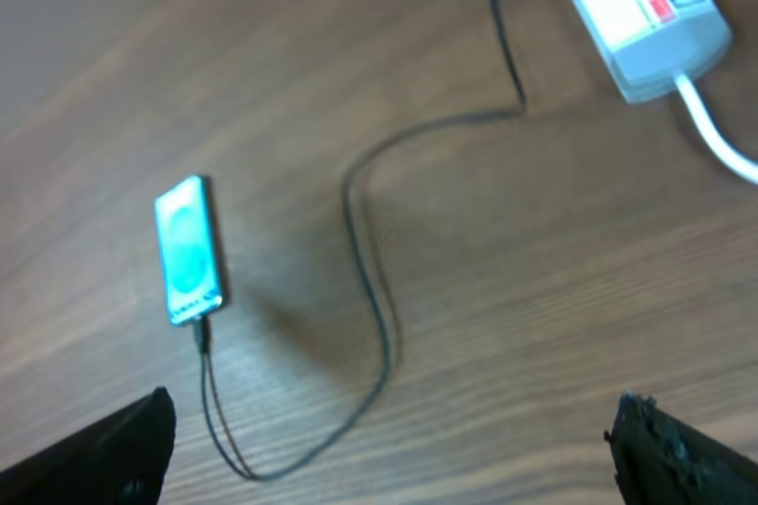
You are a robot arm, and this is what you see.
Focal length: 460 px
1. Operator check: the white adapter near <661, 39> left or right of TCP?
right
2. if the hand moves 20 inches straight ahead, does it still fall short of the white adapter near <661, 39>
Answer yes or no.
No
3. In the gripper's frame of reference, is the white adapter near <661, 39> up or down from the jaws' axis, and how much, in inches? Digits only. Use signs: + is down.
-2.9
